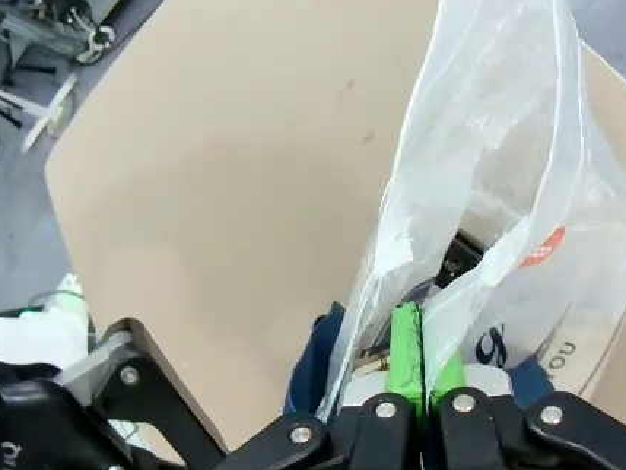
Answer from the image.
In this picture, how far from the camera is the point at 469,45 in cm?
12
In this picture, how far from the camera is the point at 184,326 in cm?
55
In this picture, how far from the camera is the point at 13,288 in cm?
241
